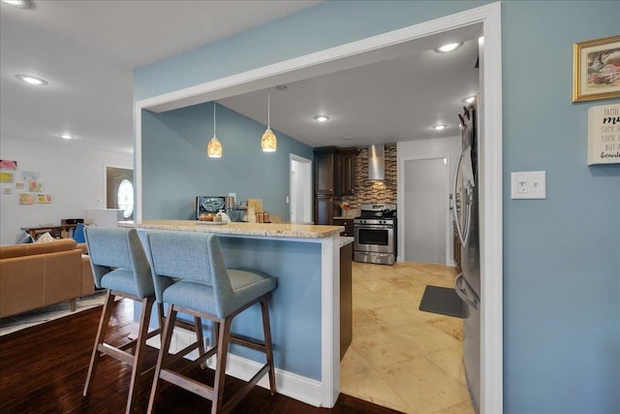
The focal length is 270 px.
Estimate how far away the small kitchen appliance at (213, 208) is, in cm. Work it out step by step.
Opposite edges: (195, 207), (227, 207)
Real size: about 33.5 cm
Size in the image = 227 - 195 = 32 px
Distance from the camera = focal length * real size / size in the image = 270 * 33.5 / 32 = 282.7 cm
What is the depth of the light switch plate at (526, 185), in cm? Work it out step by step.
Opposite edges: (510, 185), (546, 185)
Real size: about 15.6 cm
Size in the image = 546 - 510 = 36 px
Distance from the camera = focal length * real size / size in the image = 270 * 15.6 / 36 = 117.0 cm
